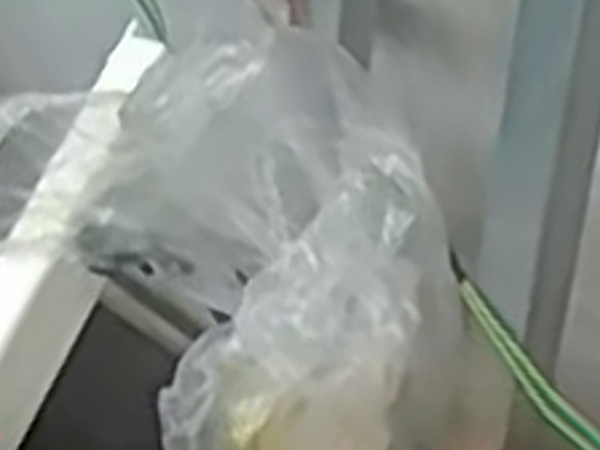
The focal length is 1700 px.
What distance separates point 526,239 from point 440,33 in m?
0.15

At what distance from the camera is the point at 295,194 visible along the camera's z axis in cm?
62.8

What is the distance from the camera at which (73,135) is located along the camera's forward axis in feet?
2.34

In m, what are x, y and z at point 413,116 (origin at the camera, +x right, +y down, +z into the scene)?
(0.049, -0.047, 0.739)

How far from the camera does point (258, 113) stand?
0.62m

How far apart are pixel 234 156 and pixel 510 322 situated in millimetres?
114

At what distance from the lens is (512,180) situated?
0.59 metres

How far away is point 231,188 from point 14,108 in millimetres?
122

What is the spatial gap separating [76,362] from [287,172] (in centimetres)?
16.8

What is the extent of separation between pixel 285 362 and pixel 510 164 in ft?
0.35

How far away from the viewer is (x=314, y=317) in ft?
1.99

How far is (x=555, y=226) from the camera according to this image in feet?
1.95

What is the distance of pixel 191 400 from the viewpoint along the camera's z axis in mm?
603

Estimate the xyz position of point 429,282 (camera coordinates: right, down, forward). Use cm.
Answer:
(4.7, 2.1, 63.1)

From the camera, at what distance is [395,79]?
727 mm

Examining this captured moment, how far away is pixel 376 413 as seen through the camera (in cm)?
62.5

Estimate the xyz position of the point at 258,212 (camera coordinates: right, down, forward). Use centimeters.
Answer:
(-1.5, -0.4, 61.8)
